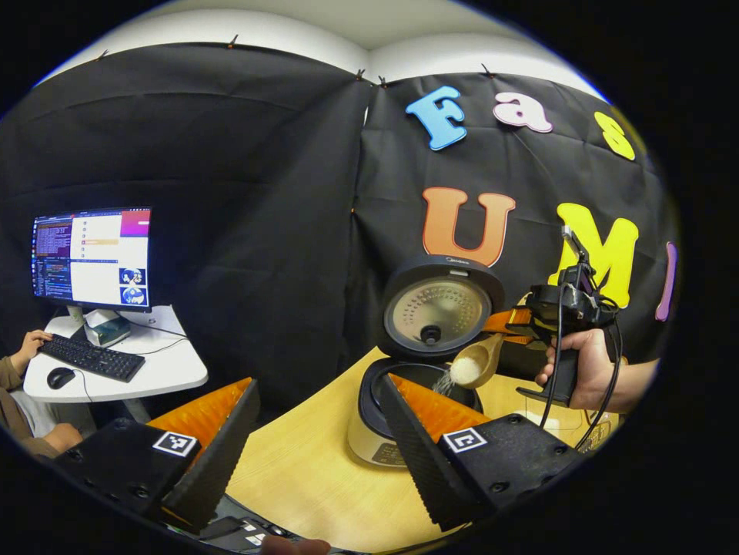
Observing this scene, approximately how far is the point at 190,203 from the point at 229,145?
26.4 cm

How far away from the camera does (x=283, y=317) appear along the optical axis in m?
0.867

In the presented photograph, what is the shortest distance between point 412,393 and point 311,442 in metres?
0.388

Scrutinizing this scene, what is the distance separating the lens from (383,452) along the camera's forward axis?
274 millimetres

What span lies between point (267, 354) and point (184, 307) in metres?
0.388

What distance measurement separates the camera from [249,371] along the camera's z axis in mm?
833

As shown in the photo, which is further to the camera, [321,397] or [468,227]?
[468,227]

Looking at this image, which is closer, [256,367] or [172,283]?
[172,283]

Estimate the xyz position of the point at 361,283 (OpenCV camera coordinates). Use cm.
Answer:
(-3.1, 2.6, 97.2)

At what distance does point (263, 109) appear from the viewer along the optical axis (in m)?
0.623

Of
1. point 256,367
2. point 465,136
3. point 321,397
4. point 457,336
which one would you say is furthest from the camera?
point 256,367

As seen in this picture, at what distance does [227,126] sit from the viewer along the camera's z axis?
565mm

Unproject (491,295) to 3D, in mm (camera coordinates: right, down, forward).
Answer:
(204, 32, 368)

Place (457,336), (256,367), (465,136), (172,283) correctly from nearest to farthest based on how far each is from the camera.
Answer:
(457,336) < (172,283) < (465,136) < (256,367)

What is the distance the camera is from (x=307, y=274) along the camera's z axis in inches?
34.96

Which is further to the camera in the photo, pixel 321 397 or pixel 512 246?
pixel 512 246

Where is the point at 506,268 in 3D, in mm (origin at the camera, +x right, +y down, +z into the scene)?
(427, -32, 668)

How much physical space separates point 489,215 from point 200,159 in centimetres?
94.9

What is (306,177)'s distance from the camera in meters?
0.818

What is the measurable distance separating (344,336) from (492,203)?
32.52 inches

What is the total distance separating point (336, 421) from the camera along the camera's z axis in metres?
0.434

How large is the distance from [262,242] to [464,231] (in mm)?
686

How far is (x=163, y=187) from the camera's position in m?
0.503
